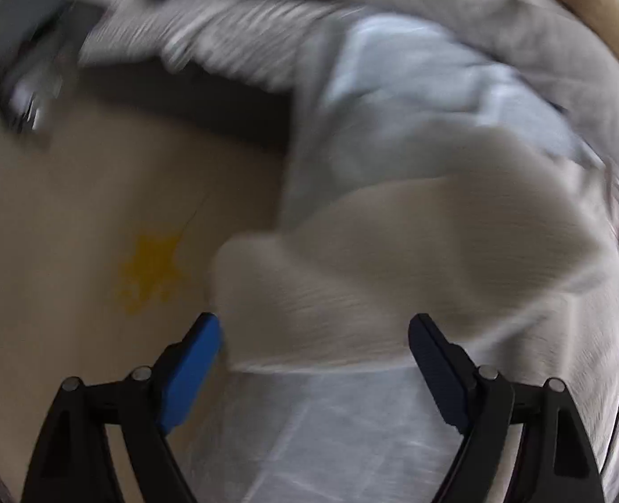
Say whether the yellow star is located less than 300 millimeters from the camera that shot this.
No.
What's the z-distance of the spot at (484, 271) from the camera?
The spot at (484, 271) sits about 155 millimeters away.
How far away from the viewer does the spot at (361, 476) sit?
150 millimeters from the camera.
